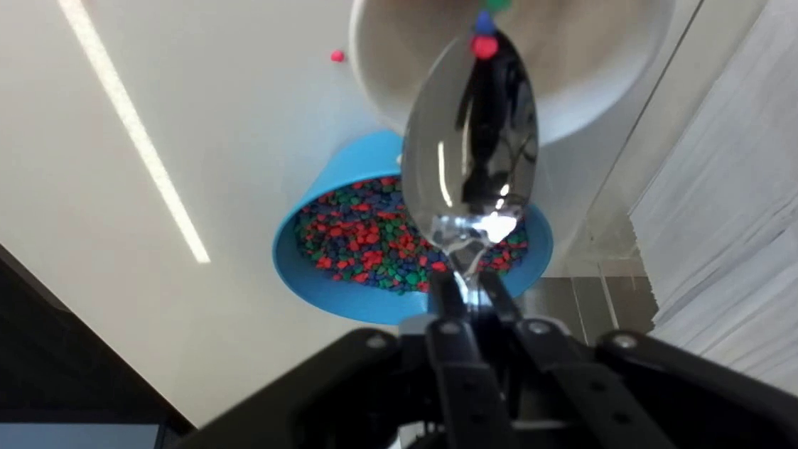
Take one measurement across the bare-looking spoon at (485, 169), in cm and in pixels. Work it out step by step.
Real size: about 3.9 cm
Endpoints: (402, 158), (533, 176)
Size in the image = sqrt((533 - 402)^2 + (176 - 158)^2) = 132 px
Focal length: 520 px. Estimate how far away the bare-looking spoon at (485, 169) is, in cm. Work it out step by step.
Depth = focal length * real size / size in the image = 520 * 3.9 / 132 = 15.4 cm
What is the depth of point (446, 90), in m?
0.147
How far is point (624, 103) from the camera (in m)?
0.308
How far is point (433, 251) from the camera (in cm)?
36.7
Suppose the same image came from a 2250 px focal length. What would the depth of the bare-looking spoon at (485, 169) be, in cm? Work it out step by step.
Depth = focal length * real size / size in the image = 2250 * 3.9 / 132 = 66.5 cm
